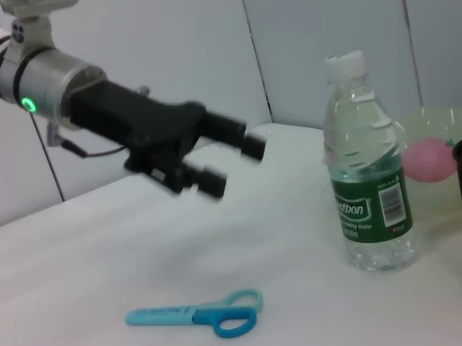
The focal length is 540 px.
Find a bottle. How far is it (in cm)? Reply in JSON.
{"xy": [367, 187], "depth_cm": 43.1}
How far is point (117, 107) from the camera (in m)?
0.426
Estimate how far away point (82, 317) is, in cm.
49.7
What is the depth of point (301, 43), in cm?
89.5
